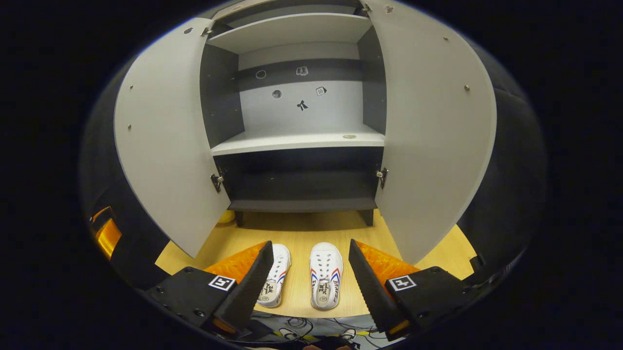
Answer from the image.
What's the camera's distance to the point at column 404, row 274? 2.8 inches
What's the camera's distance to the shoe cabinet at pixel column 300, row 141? 14.1 inches
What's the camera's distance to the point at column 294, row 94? 20.2 inches
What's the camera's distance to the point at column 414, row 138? 8.7 inches
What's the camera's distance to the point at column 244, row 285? 2.6 inches
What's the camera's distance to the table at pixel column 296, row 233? 18.3 inches
